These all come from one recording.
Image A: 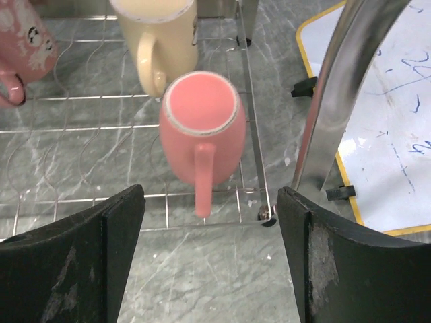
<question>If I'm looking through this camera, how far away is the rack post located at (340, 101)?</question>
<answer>Somewhere near 130 millimetres.</answer>
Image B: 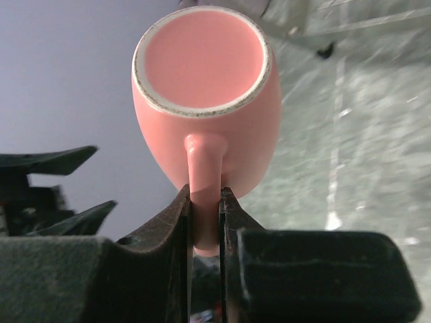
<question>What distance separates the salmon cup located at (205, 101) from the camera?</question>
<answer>About 101 millimetres.</answer>
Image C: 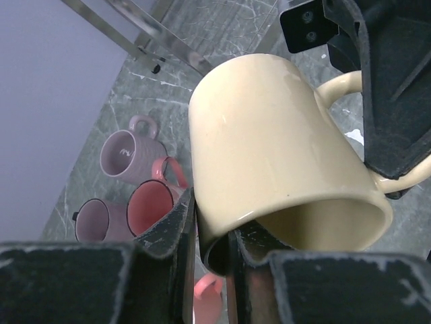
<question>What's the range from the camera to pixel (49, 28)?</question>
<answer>I'd estimate 522 millimetres.</answer>
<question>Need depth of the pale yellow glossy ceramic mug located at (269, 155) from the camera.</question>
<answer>I'd estimate 101 millimetres.</answer>
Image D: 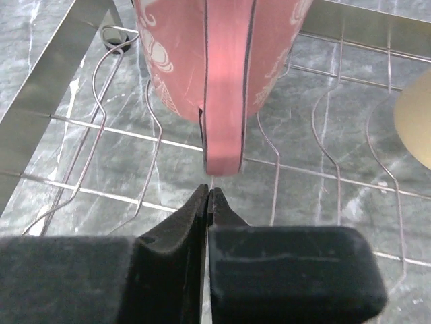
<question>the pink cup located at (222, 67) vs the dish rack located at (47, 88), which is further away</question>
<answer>The farther one is the dish rack.</answer>
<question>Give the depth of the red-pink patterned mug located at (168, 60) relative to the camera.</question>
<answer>About 123 millimetres from the camera.</answer>
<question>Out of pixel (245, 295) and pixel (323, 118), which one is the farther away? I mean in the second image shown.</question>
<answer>Pixel (323, 118).</answer>
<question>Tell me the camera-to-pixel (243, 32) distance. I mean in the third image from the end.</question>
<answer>That's 111 millimetres.</answer>
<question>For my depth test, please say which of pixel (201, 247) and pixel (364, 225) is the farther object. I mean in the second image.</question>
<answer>My answer is pixel (364, 225).</answer>
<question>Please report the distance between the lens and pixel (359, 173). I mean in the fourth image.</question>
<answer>Estimated at 215 millimetres.</answer>
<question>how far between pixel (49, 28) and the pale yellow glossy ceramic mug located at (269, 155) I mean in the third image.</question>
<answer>They're about 610 millimetres apart.</answer>
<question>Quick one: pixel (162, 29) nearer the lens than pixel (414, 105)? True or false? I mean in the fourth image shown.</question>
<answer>True.</answer>
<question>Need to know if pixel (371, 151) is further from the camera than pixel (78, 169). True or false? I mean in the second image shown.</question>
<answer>False.</answer>
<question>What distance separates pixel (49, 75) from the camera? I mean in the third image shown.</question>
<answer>Depth: 554 millimetres.</answer>
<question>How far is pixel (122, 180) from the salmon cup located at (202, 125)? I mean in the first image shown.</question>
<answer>181 millimetres</answer>
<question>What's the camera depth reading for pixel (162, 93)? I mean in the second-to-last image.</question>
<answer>584 millimetres, roughly.</answer>
